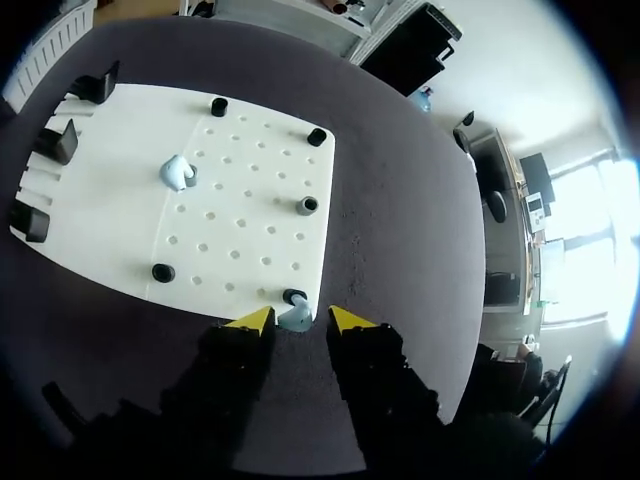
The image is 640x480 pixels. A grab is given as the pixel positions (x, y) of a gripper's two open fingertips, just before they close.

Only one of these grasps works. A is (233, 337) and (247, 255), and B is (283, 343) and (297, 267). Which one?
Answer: B

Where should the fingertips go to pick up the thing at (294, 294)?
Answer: [[260, 277], [311, 336]]

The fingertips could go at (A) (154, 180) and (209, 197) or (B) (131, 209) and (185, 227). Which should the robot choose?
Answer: A

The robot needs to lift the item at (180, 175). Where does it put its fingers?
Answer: [[156, 176], [210, 190]]

